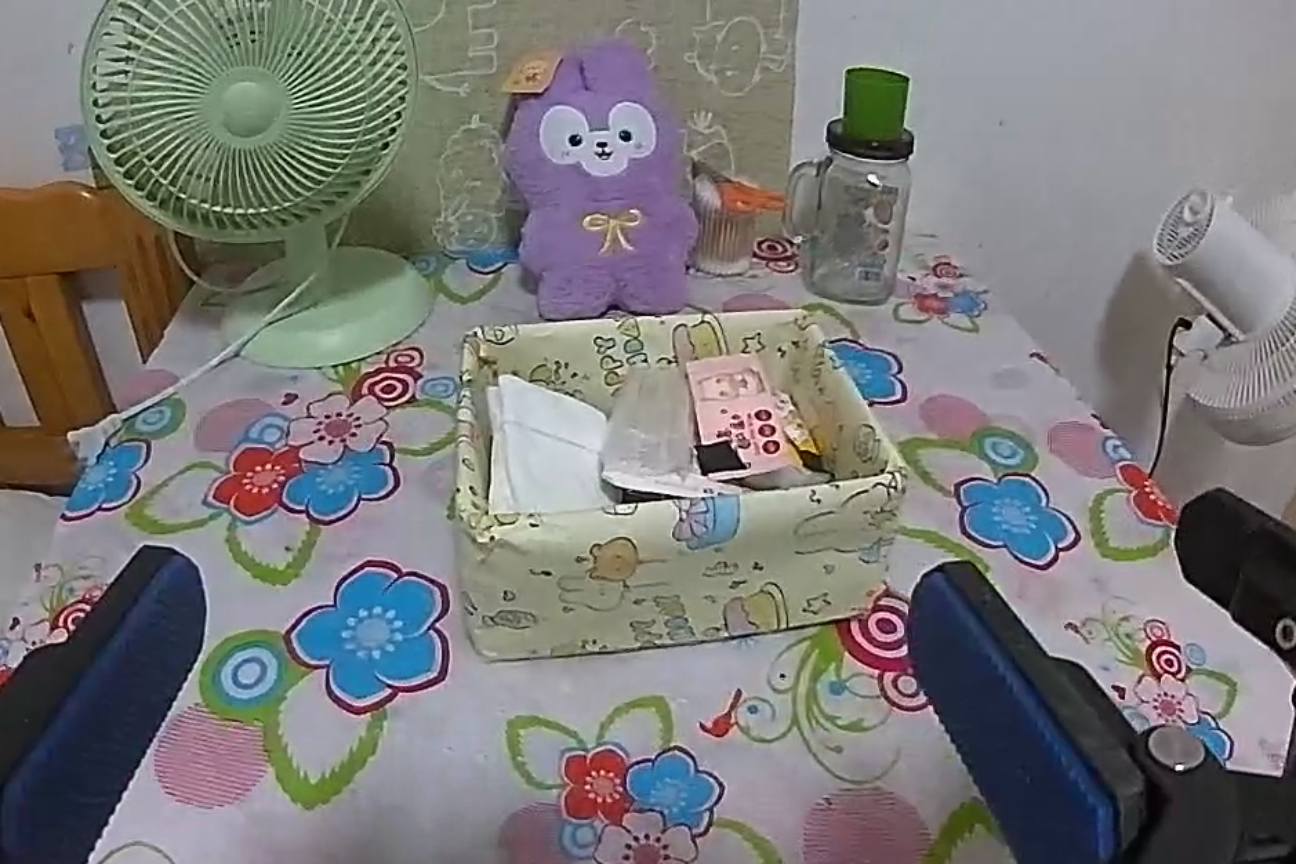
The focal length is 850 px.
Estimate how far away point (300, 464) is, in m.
0.52
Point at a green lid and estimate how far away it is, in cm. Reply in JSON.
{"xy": [874, 97], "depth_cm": 60.7}
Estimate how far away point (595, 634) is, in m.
0.37
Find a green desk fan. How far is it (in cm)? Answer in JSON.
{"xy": [253, 66], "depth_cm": 46.8}
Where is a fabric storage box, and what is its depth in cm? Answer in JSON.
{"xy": [660, 570], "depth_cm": 34.6}
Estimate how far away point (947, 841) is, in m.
0.28
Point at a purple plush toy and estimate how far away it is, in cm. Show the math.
Position in the image: (591, 153)
Edge pixels: (521, 194), (682, 168)
Size in the image = sqrt((682 - 521)^2 + (194 - 168)^2) = 163 px
Physical size: about 13.0 cm
Depth = focal length * physical size / size in the image = 850 * 13.0 / 163 = 67.8 cm
